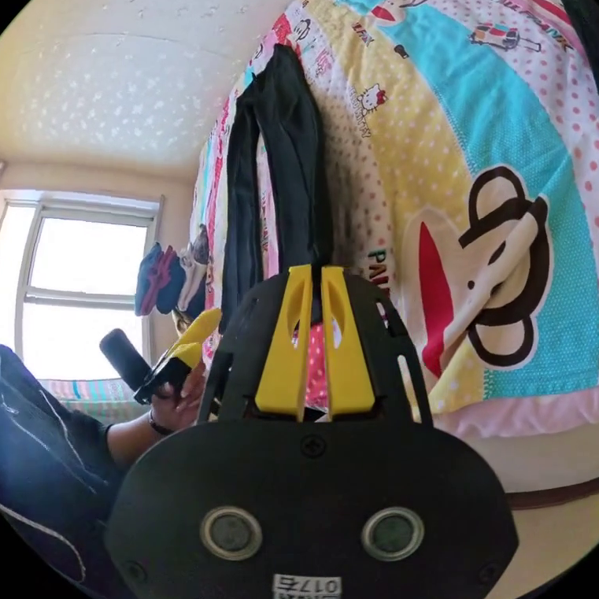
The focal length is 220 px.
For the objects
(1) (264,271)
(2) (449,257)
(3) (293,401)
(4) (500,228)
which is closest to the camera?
(3) (293,401)

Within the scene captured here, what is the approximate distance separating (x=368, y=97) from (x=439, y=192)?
7.40 inches

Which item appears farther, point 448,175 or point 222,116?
point 222,116

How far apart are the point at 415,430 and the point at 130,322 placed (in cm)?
197.8

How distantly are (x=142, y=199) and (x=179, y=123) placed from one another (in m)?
0.719

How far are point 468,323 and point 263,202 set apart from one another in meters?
0.441

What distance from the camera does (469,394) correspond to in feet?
0.456

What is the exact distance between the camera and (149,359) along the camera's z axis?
1370 millimetres

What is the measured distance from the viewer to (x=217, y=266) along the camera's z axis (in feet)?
2.360

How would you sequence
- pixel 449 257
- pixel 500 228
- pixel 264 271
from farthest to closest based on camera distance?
pixel 264 271, pixel 449 257, pixel 500 228

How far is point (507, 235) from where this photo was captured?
0.113 m

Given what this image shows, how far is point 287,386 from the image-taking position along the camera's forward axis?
68 millimetres

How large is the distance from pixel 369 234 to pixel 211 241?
0.736m

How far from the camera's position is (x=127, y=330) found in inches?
56.84

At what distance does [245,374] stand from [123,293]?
1996mm

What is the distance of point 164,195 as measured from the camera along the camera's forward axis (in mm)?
1559

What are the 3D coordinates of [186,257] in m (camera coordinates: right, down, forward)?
(-0.486, -0.167, 0.860)

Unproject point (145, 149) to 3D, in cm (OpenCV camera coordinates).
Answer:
(-123.0, -111.0, 121.2)

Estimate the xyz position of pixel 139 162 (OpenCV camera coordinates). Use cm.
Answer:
(-135.1, -107.8, 131.5)

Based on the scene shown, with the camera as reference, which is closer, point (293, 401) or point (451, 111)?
point (293, 401)

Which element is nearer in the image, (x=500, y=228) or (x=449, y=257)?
(x=500, y=228)

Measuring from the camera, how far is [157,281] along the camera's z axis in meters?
0.761

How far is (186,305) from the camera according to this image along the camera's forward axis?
874mm
